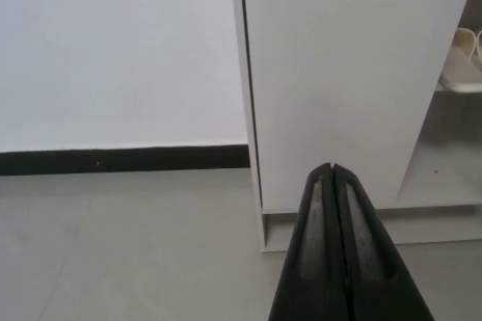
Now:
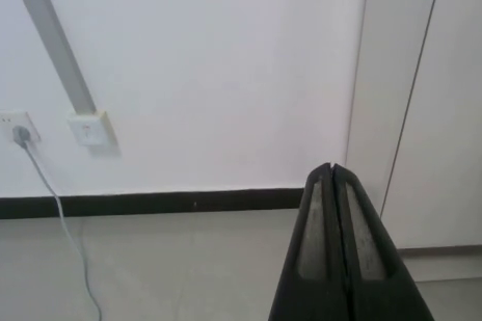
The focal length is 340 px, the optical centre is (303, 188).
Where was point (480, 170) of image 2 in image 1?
[357, 118]
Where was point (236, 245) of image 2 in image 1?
[134, 208]
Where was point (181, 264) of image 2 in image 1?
[70, 227]
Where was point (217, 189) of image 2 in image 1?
[114, 147]
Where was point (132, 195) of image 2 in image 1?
[19, 153]
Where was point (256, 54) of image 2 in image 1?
out of view
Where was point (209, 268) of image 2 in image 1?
[99, 232]
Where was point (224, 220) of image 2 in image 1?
[126, 181]
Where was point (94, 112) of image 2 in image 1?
out of view
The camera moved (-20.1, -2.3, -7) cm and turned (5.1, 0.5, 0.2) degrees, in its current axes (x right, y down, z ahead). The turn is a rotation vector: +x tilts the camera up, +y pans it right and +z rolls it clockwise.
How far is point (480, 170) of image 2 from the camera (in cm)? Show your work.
Match in image 1: (357, 118)
Lens distortion: small
With the camera's turn undone = (357, 118) rotated by (-5.1, -0.5, -0.2) degrees = (353, 149)
Disparity in x = 353 - 480 = -127 px
Pixels from centre = 353 - 303 = 50 px
Depth = (focal length × move right - pixels from centre × move ahead) / disparity = (340 × (-20.1) - 50 × (-7)) / (-127) = (-6834 - (-350)) / (-127) = -6484 / (-127) = 51.1 cm
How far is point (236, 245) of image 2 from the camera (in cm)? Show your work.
Match in image 1: (134, 208)
Lens distortion: small
With the camera's turn undone = (134, 208) rotated by (-5.1, -0.5, -0.2) degrees = (129, 239)
Disparity in x = 129 - 236 = -107 px
Pixels from centre = 129 - 303 = -174 px
Depth = (focal length × move right - pixels from centre × move ahead) / disparity = (340 × (-20.1) - (-174) × (-7)) / (-107) = (-6834 - 1218) / (-107) = -8052 / (-107) = 75.3 cm
